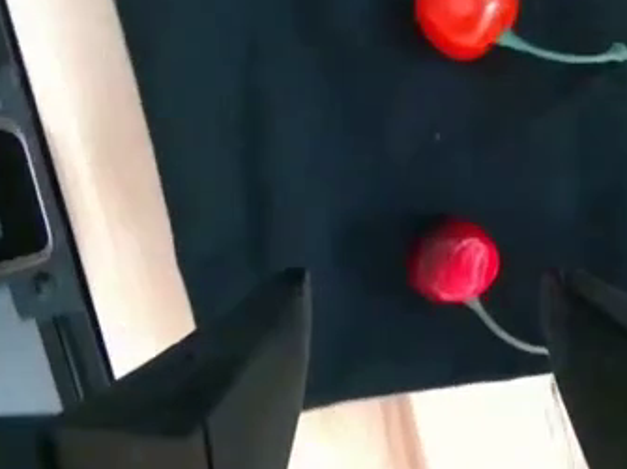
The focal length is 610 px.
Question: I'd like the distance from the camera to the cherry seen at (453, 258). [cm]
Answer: 15.1 centimeters

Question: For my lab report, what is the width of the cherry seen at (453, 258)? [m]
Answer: 0.022 meters

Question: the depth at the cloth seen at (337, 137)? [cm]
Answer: 16.3 centimeters

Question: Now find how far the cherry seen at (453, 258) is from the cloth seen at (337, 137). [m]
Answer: 0.044 meters

